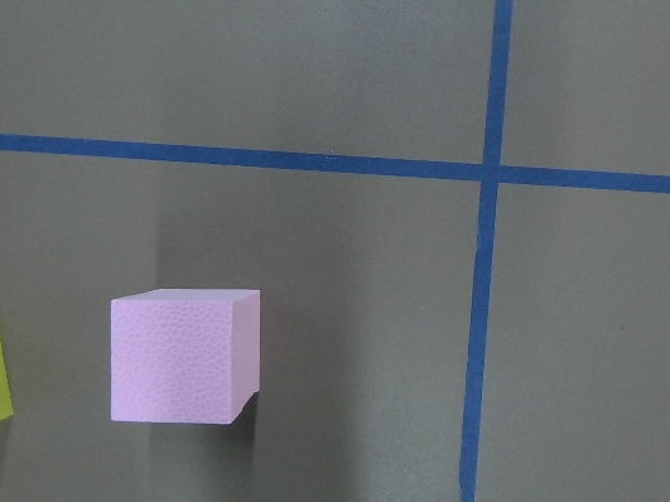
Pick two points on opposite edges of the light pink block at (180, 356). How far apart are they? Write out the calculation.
Real size ≈ 8.0 cm
Endpoints: (111, 356), (259, 356)
Size in the image = 259 − 111 = 148 px
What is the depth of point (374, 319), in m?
0.34
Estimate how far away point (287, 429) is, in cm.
34.7
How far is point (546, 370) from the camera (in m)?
0.34
